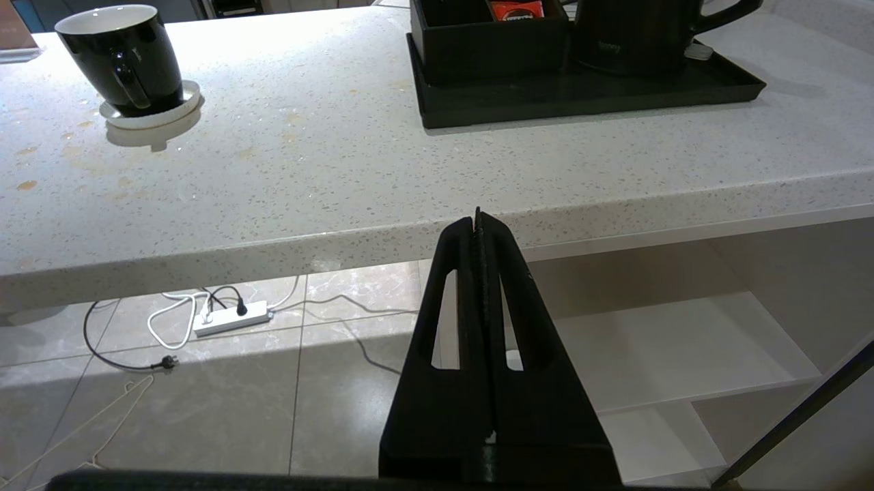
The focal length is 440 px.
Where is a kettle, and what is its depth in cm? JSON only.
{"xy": [632, 33], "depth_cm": 46.9}
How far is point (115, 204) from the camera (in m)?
0.37
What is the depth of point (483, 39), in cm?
47.0
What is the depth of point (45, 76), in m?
0.55
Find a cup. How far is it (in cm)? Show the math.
Location: (113, 36)
Edge pixels: (85, 75), (170, 43)
Size in pixels = sqrt((170 - 85)**2 + (75 - 43)**2) = 91 px
Real size ~ 8.5 cm
Depth = focal length * real size / size in pixels = 440 * 8.5 / 91 = 41.1 cm
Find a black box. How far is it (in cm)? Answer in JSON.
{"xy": [472, 46], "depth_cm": 47.3}
